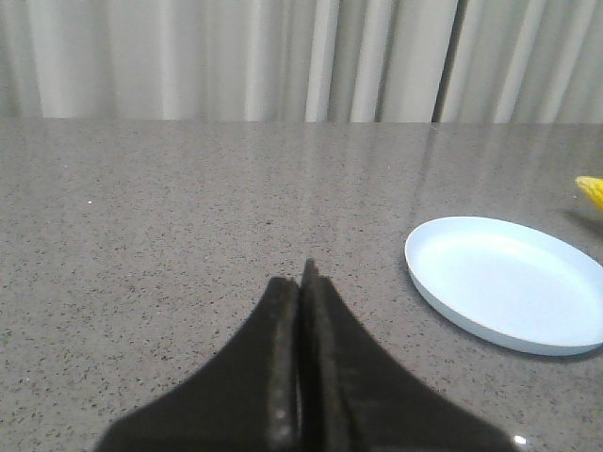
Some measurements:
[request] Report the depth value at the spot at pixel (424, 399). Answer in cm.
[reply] 6.8 cm.
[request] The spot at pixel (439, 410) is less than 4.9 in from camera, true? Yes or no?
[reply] Yes.
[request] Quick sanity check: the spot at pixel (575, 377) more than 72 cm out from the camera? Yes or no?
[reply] No.
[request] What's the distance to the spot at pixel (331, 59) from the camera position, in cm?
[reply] 77.8 cm.
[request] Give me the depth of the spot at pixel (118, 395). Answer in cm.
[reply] 28.5 cm.
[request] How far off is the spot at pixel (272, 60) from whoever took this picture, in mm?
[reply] 764 mm.
